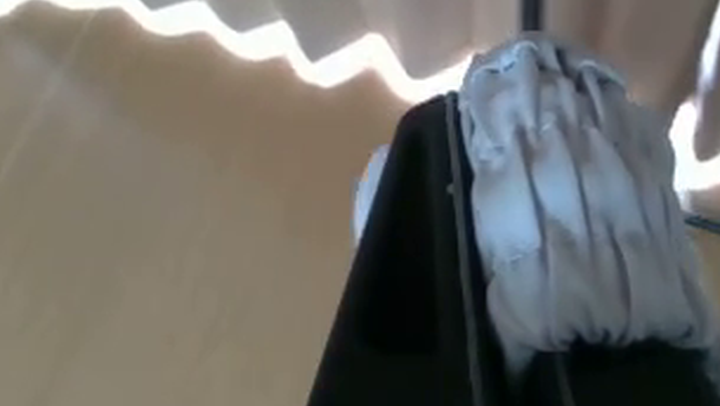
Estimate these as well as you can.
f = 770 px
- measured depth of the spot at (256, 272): 4.2 ft
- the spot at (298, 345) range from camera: 4.0 ft
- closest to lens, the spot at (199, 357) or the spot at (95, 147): the spot at (199, 357)
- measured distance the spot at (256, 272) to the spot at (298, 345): 0.5 ft
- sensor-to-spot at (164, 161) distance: 4.6 ft
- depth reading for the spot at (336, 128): 4.4 ft
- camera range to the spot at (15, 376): 4.3 ft
